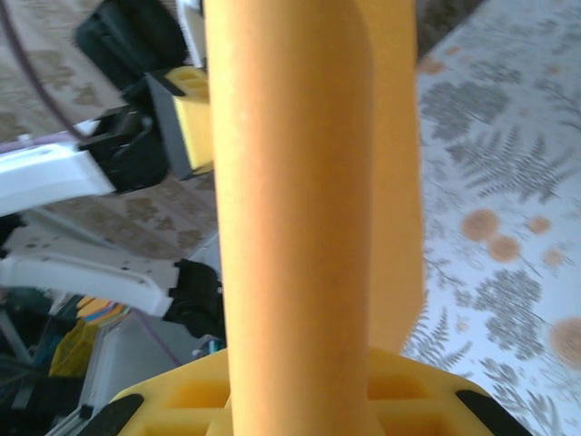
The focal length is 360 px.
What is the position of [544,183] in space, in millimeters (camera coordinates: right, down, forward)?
(264, -36, 369)

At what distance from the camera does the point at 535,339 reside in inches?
11.92

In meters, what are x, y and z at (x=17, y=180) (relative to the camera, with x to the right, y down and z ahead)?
(-0.249, -0.034, 0.316)

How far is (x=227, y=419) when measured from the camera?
0.06 meters

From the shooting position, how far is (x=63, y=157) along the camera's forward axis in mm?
302

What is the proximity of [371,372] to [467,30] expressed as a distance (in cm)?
68.7

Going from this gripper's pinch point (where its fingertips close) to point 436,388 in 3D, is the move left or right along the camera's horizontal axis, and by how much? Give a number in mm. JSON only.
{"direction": "right", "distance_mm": 25}

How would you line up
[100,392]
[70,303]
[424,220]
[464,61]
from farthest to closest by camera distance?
[70,303] > [100,392] > [464,61] > [424,220]

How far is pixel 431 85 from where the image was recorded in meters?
0.58

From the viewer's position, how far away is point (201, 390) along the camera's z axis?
7.1 centimetres

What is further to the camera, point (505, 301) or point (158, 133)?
point (505, 301)

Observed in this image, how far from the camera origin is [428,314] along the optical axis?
380mm

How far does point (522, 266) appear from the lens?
0.34 meters

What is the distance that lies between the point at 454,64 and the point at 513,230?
332 mm

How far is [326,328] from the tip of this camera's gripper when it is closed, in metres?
0.05

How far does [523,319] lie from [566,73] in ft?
1.02

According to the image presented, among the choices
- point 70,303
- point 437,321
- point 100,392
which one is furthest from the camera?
point 70,303

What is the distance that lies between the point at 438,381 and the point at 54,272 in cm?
45.8

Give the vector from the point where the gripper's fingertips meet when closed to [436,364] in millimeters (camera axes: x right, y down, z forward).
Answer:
(140, 109, 254)

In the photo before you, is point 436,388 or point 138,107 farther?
point 138,107

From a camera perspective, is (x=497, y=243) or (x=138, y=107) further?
(x=497, y=243)

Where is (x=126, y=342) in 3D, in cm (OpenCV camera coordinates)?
(-39.9, 29.9, 84.2)

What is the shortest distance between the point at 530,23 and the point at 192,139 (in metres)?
0.57

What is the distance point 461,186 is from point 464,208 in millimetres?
34

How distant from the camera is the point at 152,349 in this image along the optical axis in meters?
0.74

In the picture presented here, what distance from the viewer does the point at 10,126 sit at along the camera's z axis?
2.040ft

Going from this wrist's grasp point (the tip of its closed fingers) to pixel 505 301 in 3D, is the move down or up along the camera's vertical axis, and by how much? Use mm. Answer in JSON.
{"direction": "down", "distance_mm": 44}
